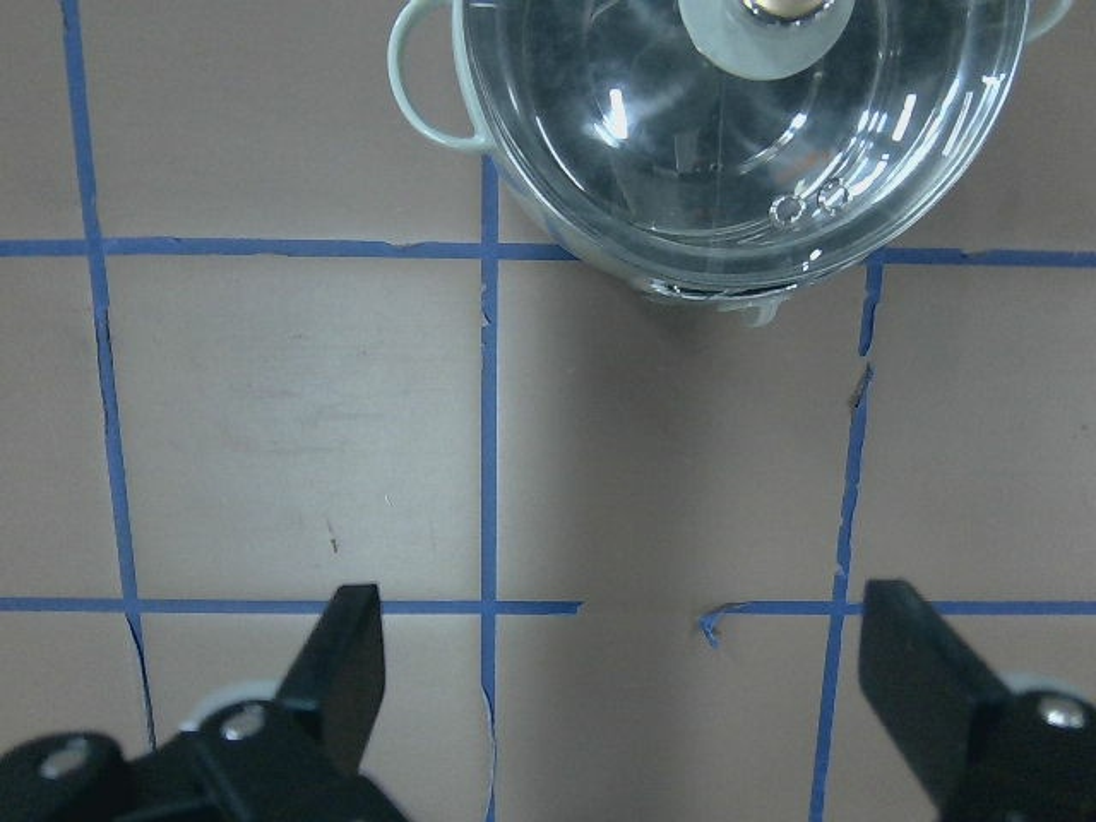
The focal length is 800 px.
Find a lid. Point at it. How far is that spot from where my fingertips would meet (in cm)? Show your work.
Where the fingertips would meet: at (619, 602), depth ~ 15.9 cm
Lid: at (721, 180), depth ~ 43.7 cm
Forward = object depth - fingertip depth = 43.7 - 15.9 = 27.8 cm
Right of the fingertips ~ 7.6 cm
Down from the fingertips ~ -16.3 cm
Distance = sqrt(forward**2 + right**2 + down**2) = sqrt(27.8**2 + 7.6**2 + (-16.3)**2) = 33.1 cm
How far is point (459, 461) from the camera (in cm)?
51.5
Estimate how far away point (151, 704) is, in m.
0.548
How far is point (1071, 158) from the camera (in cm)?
48.1
